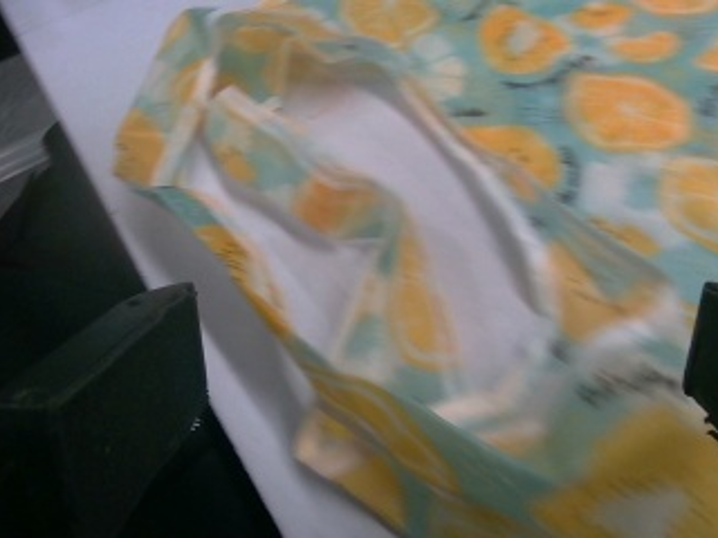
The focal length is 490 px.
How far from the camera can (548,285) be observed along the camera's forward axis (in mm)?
160

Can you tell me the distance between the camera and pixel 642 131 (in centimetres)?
19.2

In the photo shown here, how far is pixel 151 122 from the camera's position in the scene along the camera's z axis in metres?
0.199

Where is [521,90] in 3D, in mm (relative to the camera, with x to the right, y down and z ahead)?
(73, -79, 211)

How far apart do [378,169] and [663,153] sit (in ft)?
0.377

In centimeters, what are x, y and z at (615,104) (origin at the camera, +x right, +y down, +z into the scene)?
(11.1, -7.1, 20.1)

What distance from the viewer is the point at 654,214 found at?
17.2 centimetres

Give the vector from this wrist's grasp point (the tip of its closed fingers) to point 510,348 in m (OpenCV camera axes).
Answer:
(0.030, 0.019, 0.040)

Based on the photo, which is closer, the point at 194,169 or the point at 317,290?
the point at 317,290

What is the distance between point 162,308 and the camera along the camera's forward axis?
8.2 cm

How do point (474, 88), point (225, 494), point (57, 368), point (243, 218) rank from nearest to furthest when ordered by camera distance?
point (57, 368), point (225, 494), point (243, 218), point (474, 88)

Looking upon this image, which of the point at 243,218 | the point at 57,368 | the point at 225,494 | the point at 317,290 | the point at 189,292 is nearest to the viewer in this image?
the point at 57,368

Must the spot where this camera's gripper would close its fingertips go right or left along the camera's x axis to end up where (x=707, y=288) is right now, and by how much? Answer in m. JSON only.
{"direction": "right", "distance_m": 0.044}

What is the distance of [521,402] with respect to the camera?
0.468ft

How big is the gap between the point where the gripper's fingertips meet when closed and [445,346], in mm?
50

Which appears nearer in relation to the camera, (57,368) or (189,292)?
(57,368)

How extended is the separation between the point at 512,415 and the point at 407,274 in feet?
0.190

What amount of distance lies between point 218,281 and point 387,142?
89mm

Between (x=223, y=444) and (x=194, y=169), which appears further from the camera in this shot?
(x=194, y=169)

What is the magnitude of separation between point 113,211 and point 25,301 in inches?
1.84

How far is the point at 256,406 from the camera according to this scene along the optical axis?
160mm

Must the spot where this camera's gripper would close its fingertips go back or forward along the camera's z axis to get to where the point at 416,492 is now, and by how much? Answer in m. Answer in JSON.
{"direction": "forward", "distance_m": 0.020}

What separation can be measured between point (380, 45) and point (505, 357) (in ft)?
0.481

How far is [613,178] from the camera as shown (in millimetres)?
182

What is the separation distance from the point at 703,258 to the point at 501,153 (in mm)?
83

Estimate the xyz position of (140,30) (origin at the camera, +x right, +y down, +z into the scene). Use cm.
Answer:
(-11.4, -12.5, 26.4)

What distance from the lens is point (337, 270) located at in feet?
0.570
